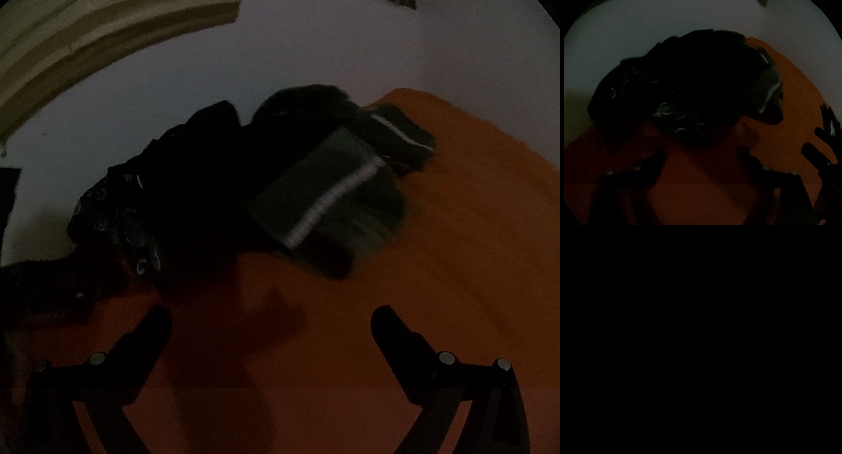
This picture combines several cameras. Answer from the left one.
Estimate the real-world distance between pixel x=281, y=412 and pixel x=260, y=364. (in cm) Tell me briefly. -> Looks like 6.1 cm.
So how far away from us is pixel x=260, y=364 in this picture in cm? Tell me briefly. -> About 23.1 cm from the camera.
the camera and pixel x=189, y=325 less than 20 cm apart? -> no
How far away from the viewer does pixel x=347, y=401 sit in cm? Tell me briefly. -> Pixel x=347, y=401 sits about 18.9 cm away.
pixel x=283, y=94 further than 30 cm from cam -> yes
